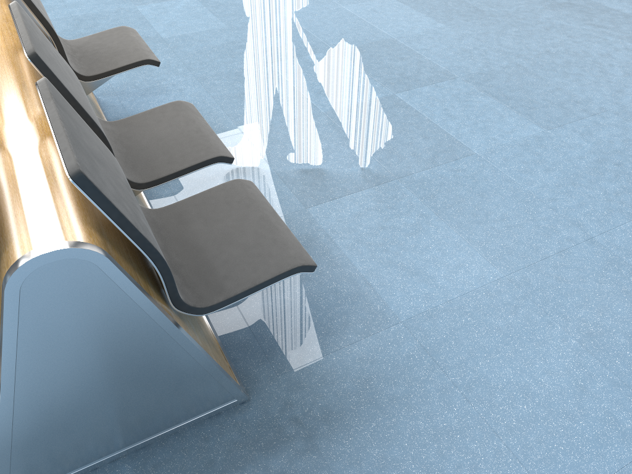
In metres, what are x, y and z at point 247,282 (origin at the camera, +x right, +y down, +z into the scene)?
(-0.19, 0.13, 1.55)

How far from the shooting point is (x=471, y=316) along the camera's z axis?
1.99 m

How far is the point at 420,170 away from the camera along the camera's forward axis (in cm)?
268

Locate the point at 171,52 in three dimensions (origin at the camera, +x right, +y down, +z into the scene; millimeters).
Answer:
(-982, -1250, 3713)

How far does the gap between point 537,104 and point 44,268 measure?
293 centimetres

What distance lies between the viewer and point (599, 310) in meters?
2.01

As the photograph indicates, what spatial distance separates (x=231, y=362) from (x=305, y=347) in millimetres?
254

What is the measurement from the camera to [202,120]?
7.38ft

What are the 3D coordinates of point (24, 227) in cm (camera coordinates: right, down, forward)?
(-60, -2, 113)

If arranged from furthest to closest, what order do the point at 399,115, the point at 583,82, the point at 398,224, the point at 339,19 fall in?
the point at 339,19
the point at 583,82
the point at 399,115
the point at 398,224

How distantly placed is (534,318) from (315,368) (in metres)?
0.82

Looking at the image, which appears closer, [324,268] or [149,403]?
[149,403]

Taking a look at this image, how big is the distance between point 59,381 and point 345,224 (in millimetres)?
1362

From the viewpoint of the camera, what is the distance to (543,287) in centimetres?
210

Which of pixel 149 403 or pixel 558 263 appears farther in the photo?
pixel 558 263

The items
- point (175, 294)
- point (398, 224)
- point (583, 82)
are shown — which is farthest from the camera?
point (583, 82)

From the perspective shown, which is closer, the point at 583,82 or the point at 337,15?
the point at 583,82

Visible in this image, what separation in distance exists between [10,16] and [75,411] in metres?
1.55

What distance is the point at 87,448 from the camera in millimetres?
1484

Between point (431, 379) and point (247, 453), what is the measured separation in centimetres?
63

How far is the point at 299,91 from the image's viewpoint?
2431 mm

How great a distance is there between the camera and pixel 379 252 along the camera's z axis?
88.1 inches

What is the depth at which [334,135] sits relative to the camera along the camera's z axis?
292 centimetres
